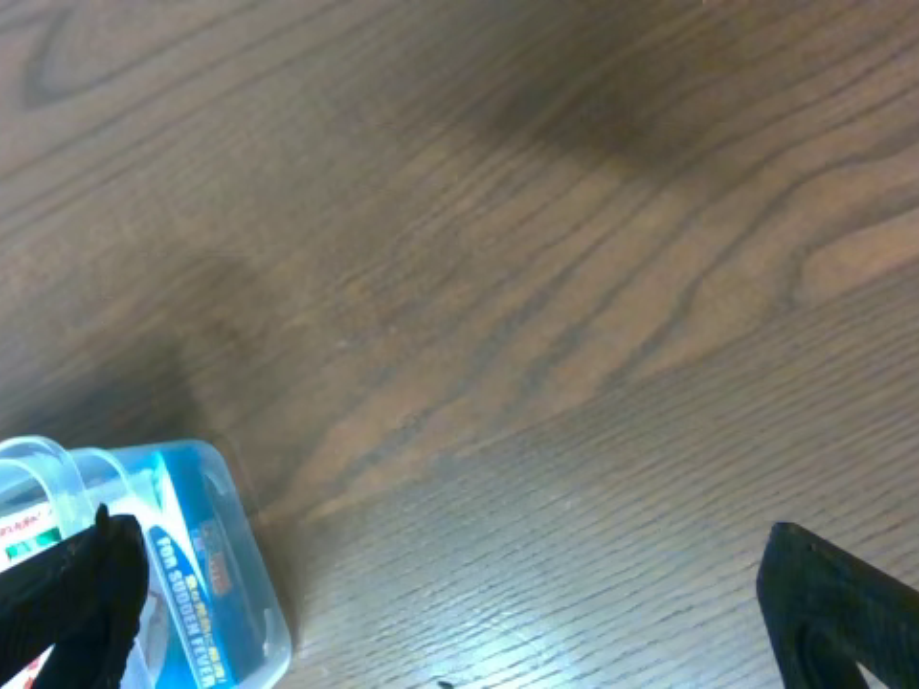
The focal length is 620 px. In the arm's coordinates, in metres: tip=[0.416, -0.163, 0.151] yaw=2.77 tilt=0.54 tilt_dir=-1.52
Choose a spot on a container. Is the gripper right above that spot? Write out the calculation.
Container: pixel (12, 500)
Spot straight below the gripper: (547, 452)
Gap right in the picture: about -0.178 m
Gap up in the picture: about -0.015 m
Picture right, in the arm's axes = (cos(yaw), sin(yaw)) = (cos(2.77), sin(2.77)) = (-0.932, 0.363)
Picture up, in the arm's axes = (-sin(yaw), cos(yaw)) = (-0.363, -0.932)
Move = gap right * picture right + gap up * picture up = -0.178 * (-0.932, 0.363) + (-0.015) * (-0.363, -0.932) = (0.171, -0.051) m
Goal = tip + move = (0.416, -0.163) + (0.171, -0.051) = (0.587, -0.214) m
Length of the move = sqrt(0.171^2 + (-0.051)^2) = 0.178 m
Lined up (within 0.02 m)? 0.178 >= 0.02, so no
